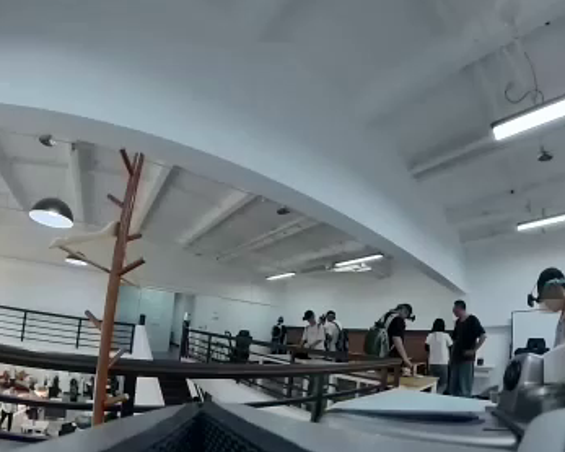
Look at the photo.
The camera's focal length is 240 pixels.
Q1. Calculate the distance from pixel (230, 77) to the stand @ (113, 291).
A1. 1.86 m

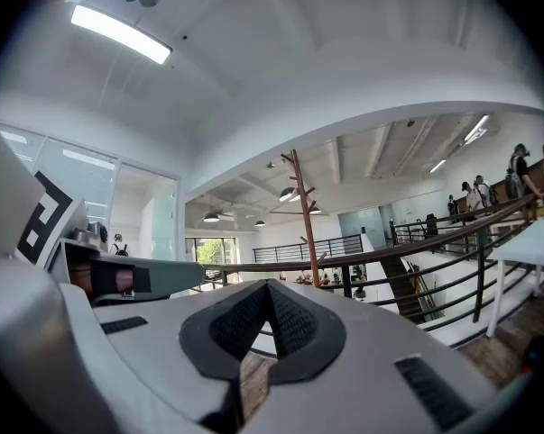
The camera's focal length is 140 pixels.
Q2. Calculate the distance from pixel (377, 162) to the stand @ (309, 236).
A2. 5.48 m

